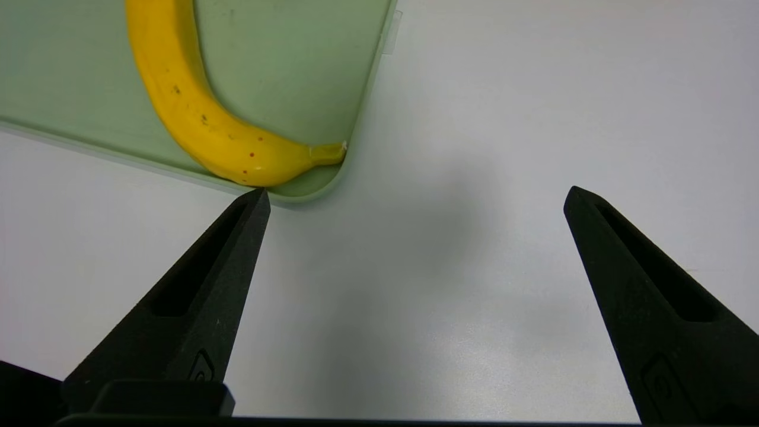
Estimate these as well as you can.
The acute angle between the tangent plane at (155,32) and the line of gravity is 81°.
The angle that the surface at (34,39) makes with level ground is 0°.
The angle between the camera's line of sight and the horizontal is 81°.
